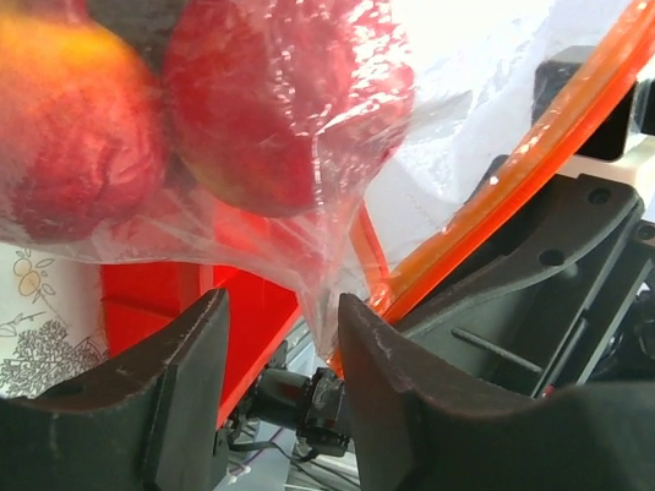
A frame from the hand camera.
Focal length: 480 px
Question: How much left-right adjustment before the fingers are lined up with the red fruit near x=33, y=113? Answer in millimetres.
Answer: left 51 mm

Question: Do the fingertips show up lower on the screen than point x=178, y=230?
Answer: yes

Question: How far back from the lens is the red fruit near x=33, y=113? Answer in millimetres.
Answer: 99 mm

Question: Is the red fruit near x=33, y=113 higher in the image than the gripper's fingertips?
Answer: yes

